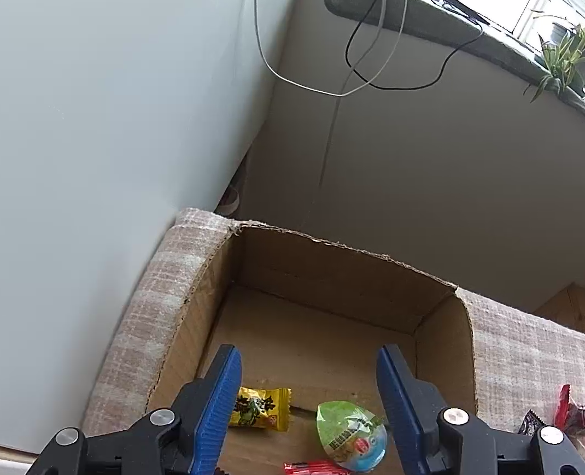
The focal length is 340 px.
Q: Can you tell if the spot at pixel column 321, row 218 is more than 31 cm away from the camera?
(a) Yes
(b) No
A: (a) Yes
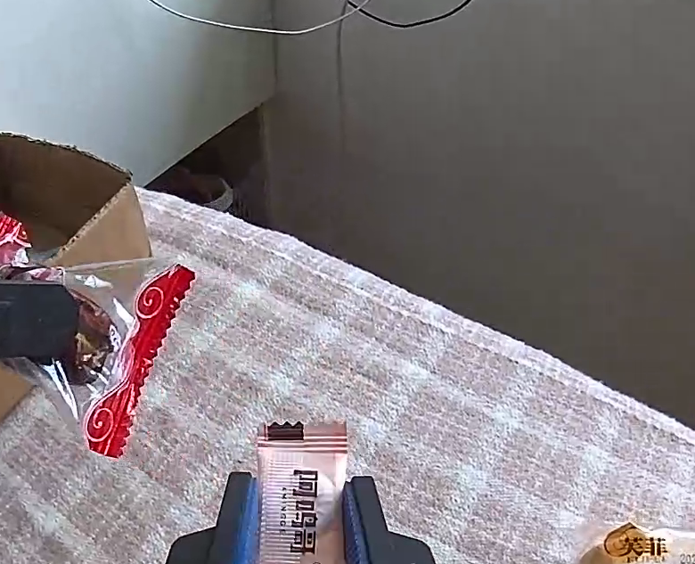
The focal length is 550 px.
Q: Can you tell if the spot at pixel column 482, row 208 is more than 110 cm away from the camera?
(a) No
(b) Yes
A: (a) No
